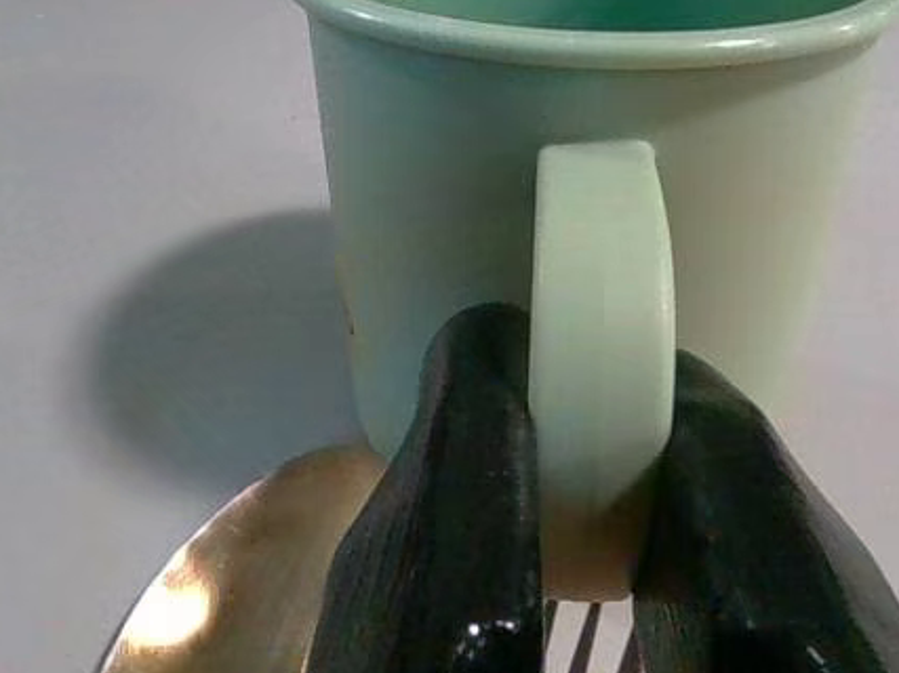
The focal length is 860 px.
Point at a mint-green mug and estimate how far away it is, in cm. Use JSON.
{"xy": [590, 108], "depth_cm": 9.7}
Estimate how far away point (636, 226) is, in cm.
8.0
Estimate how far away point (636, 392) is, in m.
0.07
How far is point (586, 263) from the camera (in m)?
0.07
